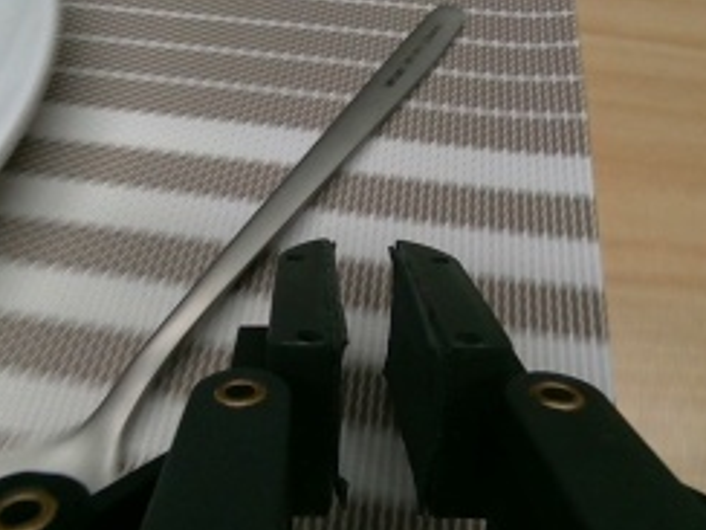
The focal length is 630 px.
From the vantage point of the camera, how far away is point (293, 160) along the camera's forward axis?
0.142 meters

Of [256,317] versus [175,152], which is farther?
[175,152]

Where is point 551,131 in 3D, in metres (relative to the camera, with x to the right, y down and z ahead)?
(0.046, -0.031, 0.149)

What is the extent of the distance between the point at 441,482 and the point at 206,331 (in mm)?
59

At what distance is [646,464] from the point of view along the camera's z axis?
60 mm

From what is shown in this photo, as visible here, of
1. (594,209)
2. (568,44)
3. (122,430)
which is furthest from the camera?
(568,44)

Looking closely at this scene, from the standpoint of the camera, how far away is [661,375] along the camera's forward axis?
11.9cm

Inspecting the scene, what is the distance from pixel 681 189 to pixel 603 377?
5.2 cm

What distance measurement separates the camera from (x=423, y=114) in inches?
5.94

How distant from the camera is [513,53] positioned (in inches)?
6.43

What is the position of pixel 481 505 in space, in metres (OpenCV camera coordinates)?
(0.015, 0.029, 0.078)

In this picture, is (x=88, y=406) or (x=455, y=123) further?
(x=455, y=123)

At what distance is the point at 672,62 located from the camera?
164mm

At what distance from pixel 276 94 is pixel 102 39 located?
2.04 inches

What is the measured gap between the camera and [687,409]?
11.6 cm

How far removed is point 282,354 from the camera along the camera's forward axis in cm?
7.2

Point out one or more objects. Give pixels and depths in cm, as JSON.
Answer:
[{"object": "slim steel spoon", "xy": [276, 212], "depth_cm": 13.1}]

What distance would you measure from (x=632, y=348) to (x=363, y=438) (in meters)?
0.058
